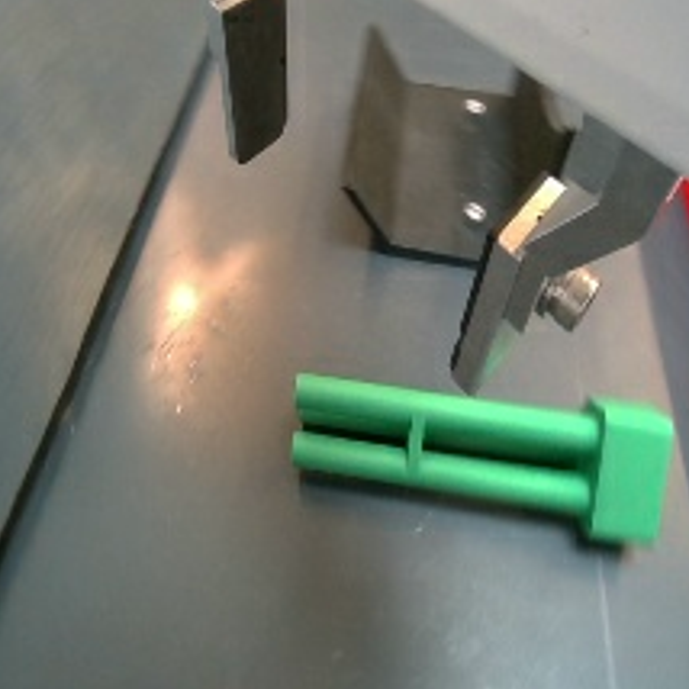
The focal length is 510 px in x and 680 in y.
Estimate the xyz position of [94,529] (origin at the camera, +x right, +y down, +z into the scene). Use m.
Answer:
(-0.109, 0.061, 0.215)

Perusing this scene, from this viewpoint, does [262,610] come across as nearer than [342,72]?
Yes

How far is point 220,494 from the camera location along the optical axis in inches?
8.86

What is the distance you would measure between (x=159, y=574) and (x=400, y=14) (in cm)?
35.7

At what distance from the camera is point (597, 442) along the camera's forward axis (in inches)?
8.13

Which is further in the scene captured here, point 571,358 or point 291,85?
point 291,85

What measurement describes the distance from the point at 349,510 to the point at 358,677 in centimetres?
5.1

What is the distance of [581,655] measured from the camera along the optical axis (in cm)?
20.2

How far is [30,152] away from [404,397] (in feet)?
0.685

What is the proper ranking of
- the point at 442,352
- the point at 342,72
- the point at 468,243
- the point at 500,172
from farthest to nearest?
the point at 342,72 → the point at 500,172 → the point at 468,243 → the point at 442,352

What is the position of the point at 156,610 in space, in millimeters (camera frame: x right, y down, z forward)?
(-77, 81, 202)

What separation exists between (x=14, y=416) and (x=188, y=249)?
0.368 ft

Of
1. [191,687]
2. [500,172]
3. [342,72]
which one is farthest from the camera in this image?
[342,72]

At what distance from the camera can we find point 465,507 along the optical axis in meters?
0.227

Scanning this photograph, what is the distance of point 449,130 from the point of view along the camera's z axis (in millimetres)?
329

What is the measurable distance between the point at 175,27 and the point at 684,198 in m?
0.344

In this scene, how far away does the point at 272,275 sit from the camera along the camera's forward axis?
28.1 cm

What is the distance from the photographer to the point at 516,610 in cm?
20.8

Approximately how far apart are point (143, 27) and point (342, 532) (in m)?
0.275

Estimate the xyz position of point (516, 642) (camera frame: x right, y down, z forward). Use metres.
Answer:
(0.068, 0.089, 0.203)

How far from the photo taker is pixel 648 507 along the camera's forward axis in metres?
0.204

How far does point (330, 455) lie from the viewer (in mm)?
217

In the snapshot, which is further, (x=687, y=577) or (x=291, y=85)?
(x=291, y=85)
